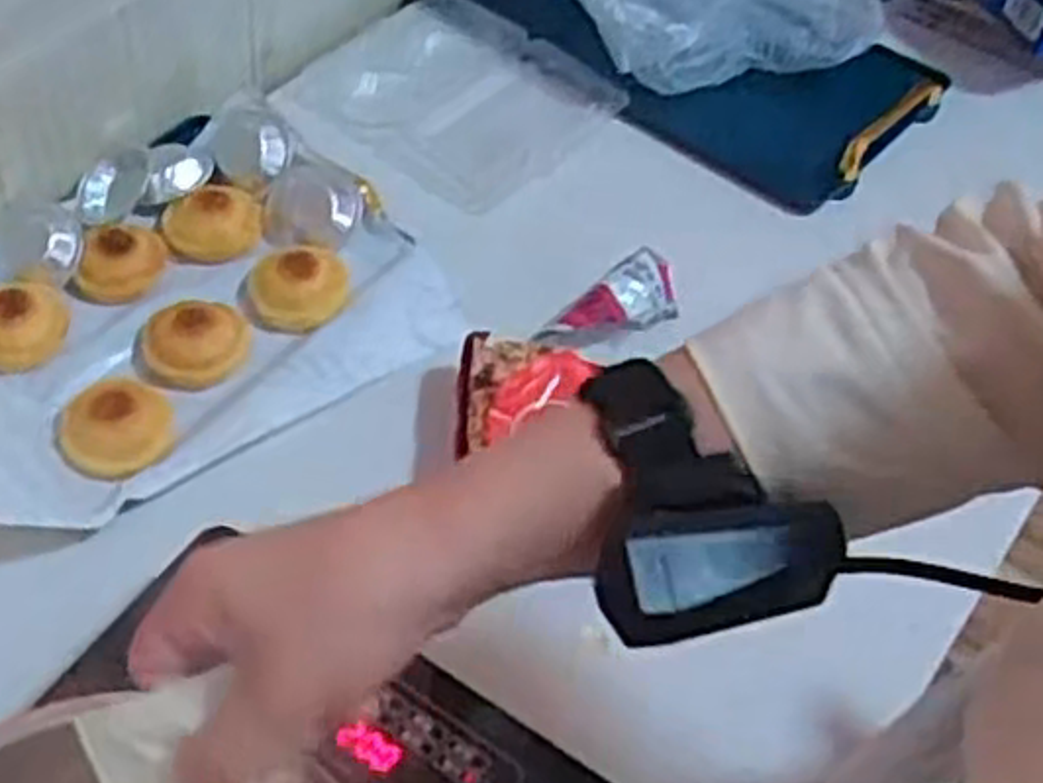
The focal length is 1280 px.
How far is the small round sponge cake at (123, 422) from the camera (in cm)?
75.1
